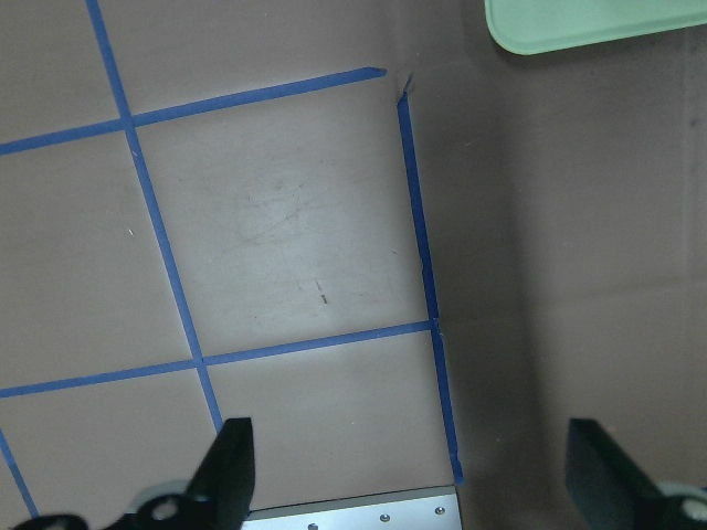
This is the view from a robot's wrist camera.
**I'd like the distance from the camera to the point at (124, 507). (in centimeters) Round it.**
59 cm or so.

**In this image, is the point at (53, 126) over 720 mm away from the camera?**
No

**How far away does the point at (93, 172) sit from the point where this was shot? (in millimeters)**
464 mm or so.

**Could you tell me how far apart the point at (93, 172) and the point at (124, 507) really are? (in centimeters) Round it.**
About 38 cm apart.

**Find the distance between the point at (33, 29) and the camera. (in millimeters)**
Looks like 426 mm.

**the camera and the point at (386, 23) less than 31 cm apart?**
No

